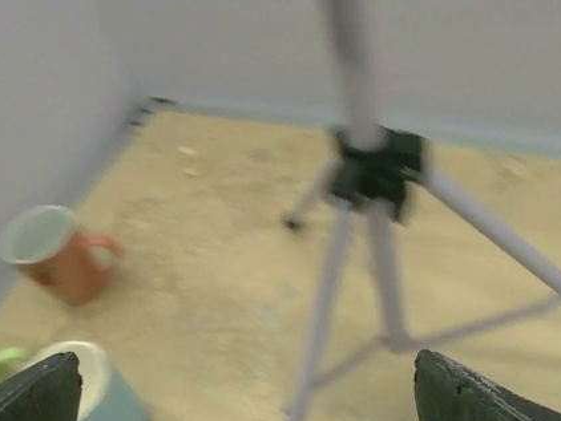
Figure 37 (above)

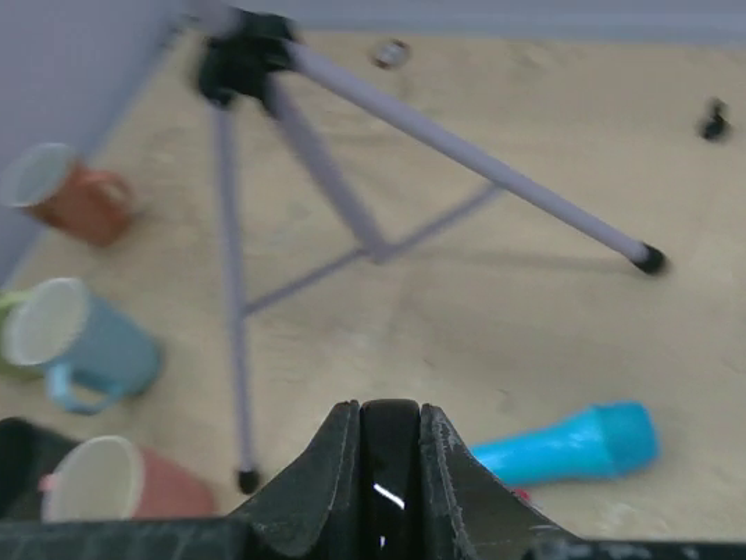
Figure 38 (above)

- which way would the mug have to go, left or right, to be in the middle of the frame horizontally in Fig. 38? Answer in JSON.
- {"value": "right"}
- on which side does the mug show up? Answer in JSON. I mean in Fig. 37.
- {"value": "left"}
